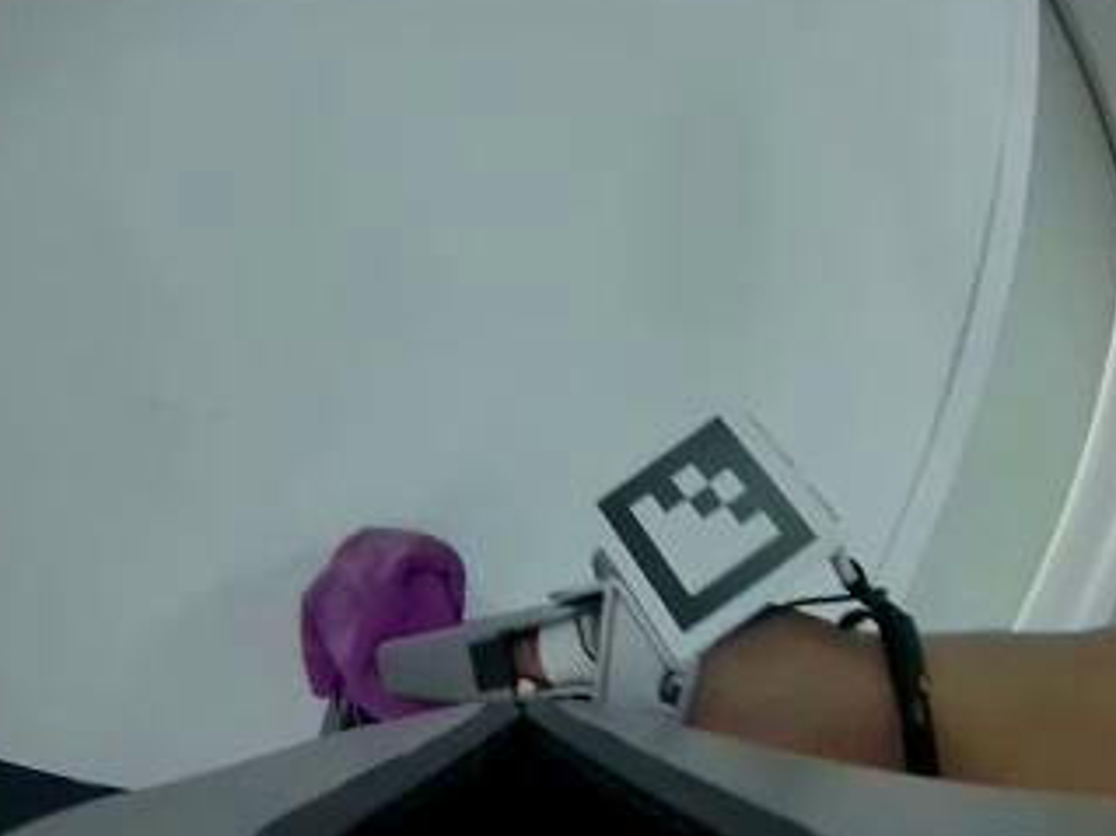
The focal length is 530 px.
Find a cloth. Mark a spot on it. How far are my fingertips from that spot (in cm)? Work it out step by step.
Where the fingertips would meet: at (552, 692), depth: about 11.0 cm
Cloth: at (386, 585), depth: about 22.2 cm
Ahead = object depth - fingertip depth = 22.2 - 11.0 = 11.2 cm
Right of the fingertips: about -6.4 cm
Down from the fingertips: about 0.6 cm
Distance = sqrt(ahead^2 + right^2 + down^2) = sqrt(11.2^2 + (-6.4)^2 + 0.6^2) = 12.9 cm
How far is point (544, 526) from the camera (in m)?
0.34
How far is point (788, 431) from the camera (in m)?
0.40
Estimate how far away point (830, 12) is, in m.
0.31
